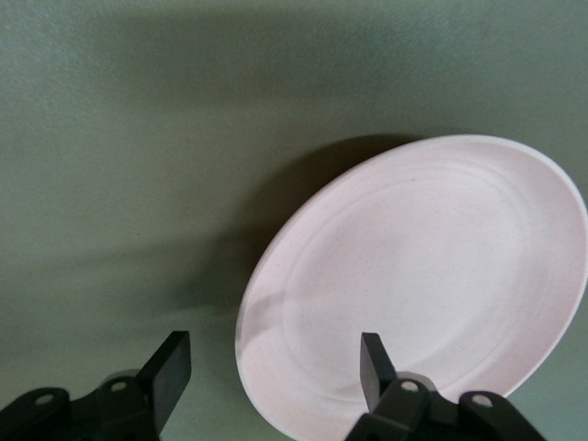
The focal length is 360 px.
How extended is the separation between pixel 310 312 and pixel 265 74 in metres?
0.125

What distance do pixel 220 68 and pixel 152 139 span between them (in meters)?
0.039

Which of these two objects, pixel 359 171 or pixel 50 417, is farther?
pixel 359 171

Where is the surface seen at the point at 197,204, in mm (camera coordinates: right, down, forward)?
(-45, -9, 161)

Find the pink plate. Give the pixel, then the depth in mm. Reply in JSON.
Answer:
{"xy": [423, 276], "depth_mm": 210}

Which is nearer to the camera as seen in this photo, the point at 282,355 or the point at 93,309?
the point at 93,309

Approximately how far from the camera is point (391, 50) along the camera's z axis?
15.3 cm

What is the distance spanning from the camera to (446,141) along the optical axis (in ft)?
0.504

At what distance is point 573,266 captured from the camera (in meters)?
0.203

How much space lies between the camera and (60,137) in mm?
136

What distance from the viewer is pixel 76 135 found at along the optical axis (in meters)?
0.137

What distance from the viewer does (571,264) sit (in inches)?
8.00

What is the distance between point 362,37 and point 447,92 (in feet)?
0.168

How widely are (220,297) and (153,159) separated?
0.256 ft

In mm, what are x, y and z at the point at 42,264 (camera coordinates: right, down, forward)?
(-112, 17, 155)

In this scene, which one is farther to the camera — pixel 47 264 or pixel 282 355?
pixel 282 355

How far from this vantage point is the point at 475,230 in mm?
204

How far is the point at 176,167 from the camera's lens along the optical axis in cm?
15.1
